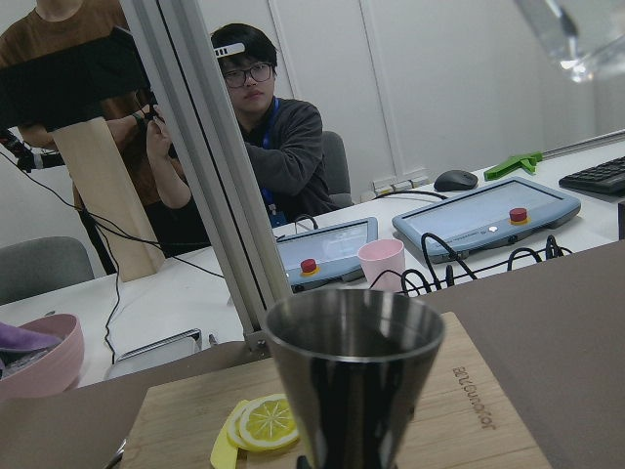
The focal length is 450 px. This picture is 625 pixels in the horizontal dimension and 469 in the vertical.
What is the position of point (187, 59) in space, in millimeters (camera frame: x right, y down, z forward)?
(-112, -159, 406)

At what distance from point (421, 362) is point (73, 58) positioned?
42.94 inches

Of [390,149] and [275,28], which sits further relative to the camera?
[390,149]

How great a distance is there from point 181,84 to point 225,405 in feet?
0.978

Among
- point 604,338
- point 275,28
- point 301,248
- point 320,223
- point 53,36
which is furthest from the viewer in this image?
point 275,28

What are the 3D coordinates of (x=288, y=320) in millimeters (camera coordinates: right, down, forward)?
(-7, 24, 129)

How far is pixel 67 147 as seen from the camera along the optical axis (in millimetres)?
1031

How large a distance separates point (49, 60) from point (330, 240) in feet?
2.332

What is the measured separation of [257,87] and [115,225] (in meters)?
0.488

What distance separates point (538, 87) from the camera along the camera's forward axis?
7.650ft

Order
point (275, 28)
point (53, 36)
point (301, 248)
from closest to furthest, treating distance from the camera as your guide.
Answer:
point (301, 248) < point (53, 36) < point (275, 28)

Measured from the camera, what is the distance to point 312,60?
2221 millimetres

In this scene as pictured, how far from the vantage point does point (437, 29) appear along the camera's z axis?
87.09 inches

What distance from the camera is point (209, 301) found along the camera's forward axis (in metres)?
0.922

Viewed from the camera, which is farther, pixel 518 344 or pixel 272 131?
pixel 272 131

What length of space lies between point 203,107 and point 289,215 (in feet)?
2.994

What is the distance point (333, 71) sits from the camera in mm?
2244

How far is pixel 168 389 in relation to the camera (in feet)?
1.543

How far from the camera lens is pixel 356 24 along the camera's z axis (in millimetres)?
2174

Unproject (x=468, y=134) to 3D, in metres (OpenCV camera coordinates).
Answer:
(0.823, -0.545, 2.411)

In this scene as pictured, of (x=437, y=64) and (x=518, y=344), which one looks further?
(x=437, y=64)

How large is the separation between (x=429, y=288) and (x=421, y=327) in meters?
0.524

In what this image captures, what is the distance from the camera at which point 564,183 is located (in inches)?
37.01
